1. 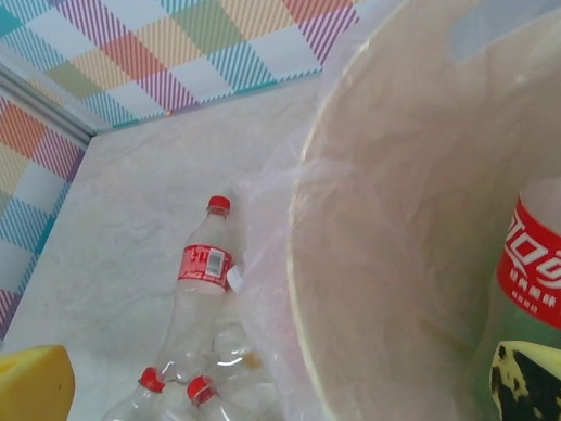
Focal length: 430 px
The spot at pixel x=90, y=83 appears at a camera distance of 81.8 cm.
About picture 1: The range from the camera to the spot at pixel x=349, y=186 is 17.8 cm.
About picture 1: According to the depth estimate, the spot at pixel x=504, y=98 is 23.7 cm from the camera.
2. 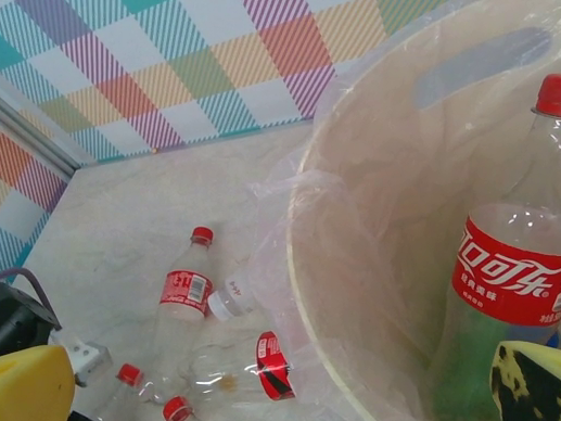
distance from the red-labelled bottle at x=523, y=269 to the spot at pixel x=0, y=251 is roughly 94.5 cm
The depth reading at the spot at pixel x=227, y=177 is 72.5 cm.
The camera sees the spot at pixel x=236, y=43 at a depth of 64.8 cm.
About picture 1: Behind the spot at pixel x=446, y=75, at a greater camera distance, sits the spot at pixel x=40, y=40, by 50.9 cm.
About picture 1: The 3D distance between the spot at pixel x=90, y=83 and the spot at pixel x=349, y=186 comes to 79.1 cm.
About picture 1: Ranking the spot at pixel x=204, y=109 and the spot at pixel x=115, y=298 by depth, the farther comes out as the spot at pixel x=204, y=109.
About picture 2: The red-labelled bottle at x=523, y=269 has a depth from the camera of 22.5 cm.
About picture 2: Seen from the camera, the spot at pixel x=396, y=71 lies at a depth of 25.6 cm.
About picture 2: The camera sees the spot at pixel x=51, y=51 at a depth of 72.5 cm.
